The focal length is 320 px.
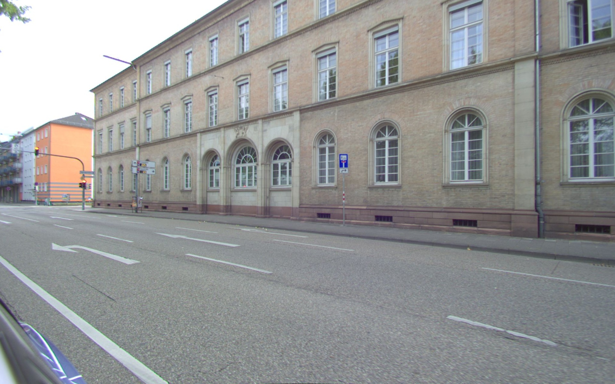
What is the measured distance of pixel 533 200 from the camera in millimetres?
10489

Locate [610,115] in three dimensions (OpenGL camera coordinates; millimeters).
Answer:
(9457, 2262, -9804)

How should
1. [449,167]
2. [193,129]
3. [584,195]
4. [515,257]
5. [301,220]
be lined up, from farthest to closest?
[193,129]
[301,220]
[449,167]
[584,195]
[515,257]

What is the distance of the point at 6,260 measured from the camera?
7.39m

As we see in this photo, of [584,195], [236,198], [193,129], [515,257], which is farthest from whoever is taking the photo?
[193,129]

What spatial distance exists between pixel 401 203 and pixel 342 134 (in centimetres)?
428

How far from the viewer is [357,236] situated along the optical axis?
38.4ft

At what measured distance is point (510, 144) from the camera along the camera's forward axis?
36.1 feet

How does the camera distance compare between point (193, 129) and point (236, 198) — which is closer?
point (236, 198)

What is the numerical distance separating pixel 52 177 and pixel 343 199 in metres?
52.2

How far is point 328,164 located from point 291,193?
2.97 m

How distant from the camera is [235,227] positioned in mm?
15630

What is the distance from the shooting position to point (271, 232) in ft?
44.0

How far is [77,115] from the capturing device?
186ft

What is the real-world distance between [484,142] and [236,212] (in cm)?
1468

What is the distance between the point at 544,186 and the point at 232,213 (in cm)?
1660

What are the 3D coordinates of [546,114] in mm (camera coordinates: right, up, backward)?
(8114, 2489, -10619)

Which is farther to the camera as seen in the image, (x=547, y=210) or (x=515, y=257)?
(x=547, y=210)

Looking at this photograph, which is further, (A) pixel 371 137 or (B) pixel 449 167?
(A) pixel 371 137

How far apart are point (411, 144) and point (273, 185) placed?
8725mm

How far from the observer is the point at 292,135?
57.3ft

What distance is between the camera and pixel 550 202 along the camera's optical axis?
10.5m

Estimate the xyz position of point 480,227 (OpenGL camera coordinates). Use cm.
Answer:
(639, -126, -1147)
